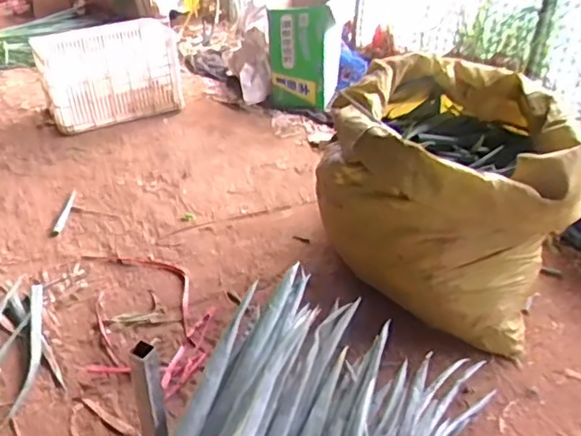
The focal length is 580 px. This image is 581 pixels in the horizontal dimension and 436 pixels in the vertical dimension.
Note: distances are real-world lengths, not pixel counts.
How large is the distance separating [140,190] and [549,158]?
1.289 meters

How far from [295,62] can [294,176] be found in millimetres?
670

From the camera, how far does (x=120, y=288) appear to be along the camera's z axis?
1.503 metres

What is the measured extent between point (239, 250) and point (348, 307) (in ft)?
2.236

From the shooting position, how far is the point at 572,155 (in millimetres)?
1038

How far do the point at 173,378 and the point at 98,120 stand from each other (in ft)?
4.537

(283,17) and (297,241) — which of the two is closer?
(297,241)

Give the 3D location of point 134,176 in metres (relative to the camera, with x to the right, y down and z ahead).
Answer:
(-0.540, -0.144, 1.997)

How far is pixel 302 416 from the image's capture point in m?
0.819

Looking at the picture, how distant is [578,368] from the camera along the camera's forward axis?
1193 mm

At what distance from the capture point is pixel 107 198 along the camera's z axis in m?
1.871

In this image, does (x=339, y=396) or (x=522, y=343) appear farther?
(x=522, y=343)

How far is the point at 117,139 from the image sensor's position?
227.0cm

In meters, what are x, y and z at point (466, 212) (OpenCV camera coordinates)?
(0.329, -0.010, 1.115)

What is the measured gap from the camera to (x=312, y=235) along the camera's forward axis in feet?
5.490

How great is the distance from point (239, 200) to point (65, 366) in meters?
0.791

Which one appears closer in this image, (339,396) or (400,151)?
(339,396)

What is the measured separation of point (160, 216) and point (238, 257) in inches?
13.35

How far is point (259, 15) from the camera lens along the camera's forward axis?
2.580 m

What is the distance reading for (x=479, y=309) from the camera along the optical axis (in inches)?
48.43

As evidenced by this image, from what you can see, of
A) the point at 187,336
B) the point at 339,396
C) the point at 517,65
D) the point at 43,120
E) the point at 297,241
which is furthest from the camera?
the point at 517,65

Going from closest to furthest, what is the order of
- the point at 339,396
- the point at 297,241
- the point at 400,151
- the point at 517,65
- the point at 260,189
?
the point at 339,396, the point at 400,151, the point at 297,241, the point at 260,189, the point at 517,65

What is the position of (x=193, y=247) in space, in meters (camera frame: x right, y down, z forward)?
(-0.278, 0.084, 1.652)
